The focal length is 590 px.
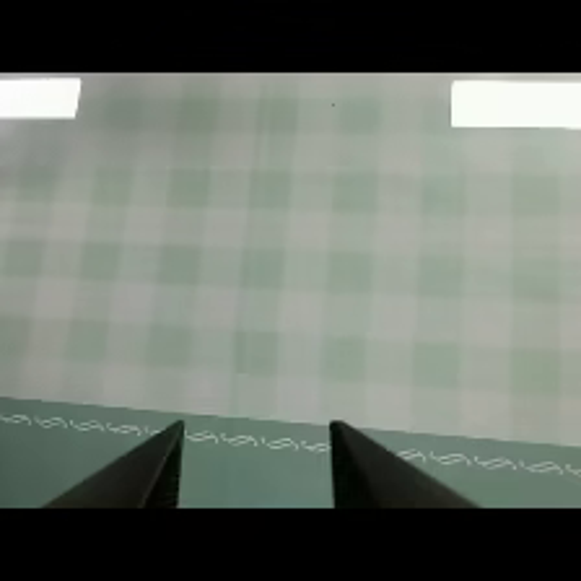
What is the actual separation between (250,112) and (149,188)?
12.6 centimetres

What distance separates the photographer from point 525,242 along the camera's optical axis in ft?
1.724

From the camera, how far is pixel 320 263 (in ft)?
1.802

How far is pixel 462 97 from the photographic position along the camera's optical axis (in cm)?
56.9

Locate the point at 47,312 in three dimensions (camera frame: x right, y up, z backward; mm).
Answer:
(-198, 10, -576)

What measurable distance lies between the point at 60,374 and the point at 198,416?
13.9cm

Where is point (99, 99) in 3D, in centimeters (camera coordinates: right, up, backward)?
(-16.0, 23.4, -62.5)

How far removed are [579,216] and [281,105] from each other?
0.966 ft

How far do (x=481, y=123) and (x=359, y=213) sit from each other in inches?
5.64

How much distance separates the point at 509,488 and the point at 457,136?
0.318 m

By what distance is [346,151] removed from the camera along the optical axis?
572 millimetres

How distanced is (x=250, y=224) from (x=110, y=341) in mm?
173

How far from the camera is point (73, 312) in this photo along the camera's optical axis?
0.572m

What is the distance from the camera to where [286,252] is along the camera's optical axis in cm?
55.6

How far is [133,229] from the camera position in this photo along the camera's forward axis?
585 mm

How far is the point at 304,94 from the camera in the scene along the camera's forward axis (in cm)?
59.0

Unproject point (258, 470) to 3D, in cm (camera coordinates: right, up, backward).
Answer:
(0.5, -12.7, -51.0)

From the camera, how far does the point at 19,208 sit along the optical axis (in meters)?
0.609

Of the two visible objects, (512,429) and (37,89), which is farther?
(37,89)
